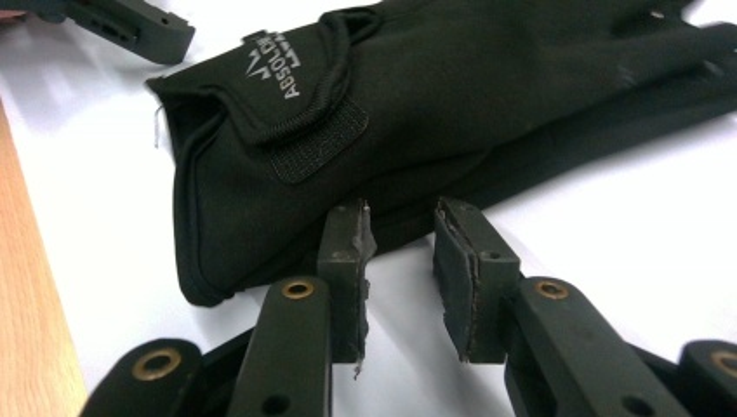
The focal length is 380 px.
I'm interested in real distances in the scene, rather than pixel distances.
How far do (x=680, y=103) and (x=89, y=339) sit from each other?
8.13 inches

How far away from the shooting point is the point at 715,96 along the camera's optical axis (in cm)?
12.8

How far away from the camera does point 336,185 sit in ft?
0.307

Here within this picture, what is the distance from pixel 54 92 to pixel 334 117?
15.9 centimetres

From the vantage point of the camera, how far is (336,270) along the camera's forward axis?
0.072m

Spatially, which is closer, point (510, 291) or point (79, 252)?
point (510, 291)

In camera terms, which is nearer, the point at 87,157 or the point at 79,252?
the point at 79,252

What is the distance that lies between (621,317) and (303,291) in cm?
7.7

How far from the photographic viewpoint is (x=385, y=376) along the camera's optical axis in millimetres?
106

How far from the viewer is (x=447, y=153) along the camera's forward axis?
0.103 metres

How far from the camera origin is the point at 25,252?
13.1 cm

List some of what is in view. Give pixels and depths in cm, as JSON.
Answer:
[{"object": "black glove", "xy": [452, 113], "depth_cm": 9.8}]

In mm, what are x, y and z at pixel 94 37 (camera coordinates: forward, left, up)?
(189, 138, 86)

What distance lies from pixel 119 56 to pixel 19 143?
2.27 inches

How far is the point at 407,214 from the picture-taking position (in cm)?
10.6

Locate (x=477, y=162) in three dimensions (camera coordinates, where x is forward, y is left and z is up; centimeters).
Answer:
(10.8, -3.1, 1.3)

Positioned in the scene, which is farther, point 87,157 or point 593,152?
point 87,157

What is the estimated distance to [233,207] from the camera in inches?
3.61
